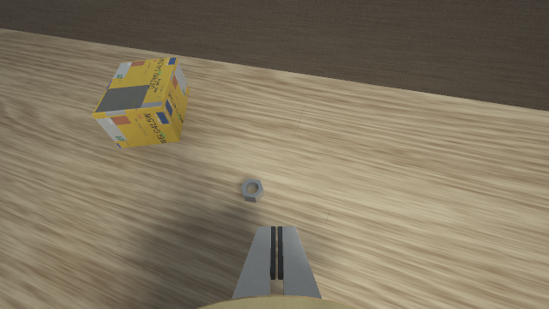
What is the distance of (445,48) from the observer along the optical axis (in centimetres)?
147.2

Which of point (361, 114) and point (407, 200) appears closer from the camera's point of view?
point (407, 200)

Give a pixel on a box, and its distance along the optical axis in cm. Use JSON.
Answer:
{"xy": [144, 103], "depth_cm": 20.7}

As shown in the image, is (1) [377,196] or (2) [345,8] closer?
(1) [377,196]

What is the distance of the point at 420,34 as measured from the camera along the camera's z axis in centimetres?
159.3

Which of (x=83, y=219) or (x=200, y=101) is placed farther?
(x=200, y=101)

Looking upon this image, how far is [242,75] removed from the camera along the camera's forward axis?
30.3 centimetres

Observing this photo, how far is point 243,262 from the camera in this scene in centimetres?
16.4

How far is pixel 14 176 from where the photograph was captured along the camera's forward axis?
0.223m

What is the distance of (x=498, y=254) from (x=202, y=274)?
19.4 cm

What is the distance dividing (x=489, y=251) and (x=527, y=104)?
145.5 cm

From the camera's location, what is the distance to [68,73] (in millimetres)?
331

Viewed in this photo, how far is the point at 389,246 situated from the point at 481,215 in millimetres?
74

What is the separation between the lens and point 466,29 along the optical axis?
1601 millimetres

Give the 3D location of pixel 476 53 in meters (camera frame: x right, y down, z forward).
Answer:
(1.180, -0.589, 1.418)

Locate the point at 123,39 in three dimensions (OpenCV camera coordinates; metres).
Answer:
(-1.128, -0.860, 1.809)

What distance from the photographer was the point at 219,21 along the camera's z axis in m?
1.911

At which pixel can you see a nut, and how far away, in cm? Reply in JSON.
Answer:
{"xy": [250, 185], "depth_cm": 19.7}

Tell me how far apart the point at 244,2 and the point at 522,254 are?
2.454 m
